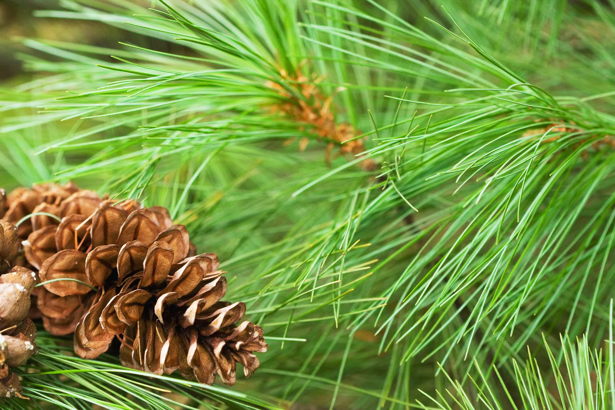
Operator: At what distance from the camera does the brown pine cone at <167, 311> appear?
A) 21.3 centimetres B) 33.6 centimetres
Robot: B
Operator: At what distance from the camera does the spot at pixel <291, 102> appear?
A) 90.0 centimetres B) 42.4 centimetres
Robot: B
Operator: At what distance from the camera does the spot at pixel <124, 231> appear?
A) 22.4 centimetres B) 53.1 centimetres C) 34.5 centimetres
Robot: C
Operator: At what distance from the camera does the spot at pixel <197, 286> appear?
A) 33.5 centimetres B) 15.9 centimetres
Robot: A
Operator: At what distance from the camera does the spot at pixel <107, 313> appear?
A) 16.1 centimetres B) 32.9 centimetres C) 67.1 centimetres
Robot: B
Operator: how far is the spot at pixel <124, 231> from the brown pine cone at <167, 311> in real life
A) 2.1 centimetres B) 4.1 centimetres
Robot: B
